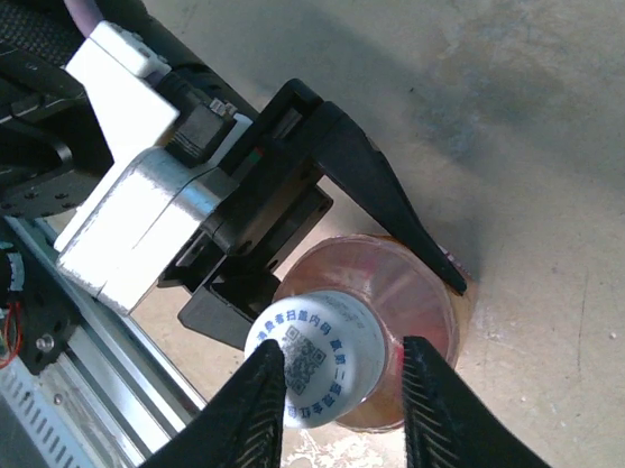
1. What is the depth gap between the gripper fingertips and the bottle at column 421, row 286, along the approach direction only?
Ignoring sideways offset, the bottle at column 421, row 286 is ahead of the fingertips along the approach axis by 4.8 centimeters.
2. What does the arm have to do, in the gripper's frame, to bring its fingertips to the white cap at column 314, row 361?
Relative to the gripper's fingertips, the white cap at column 314, row 361 is positioned 0.6 centimeters to the left, 0.2 centimeters down and 0.1 centimeters forward.
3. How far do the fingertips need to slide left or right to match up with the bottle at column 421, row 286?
The horizontal offset in the image from the tool tip to the bottle at column 421, row 286 is 2.6 centimeters to the right.
